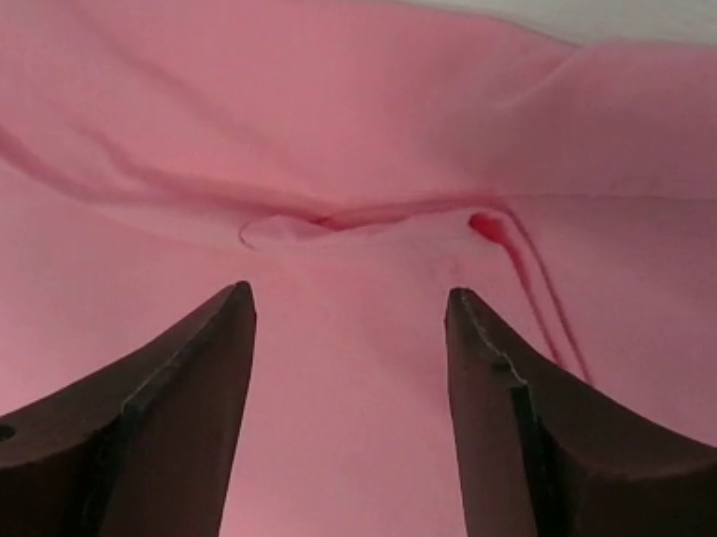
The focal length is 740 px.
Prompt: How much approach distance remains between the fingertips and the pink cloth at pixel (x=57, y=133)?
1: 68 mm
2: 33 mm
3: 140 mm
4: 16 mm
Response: 3

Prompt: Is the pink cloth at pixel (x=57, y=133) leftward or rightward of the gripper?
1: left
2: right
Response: 1

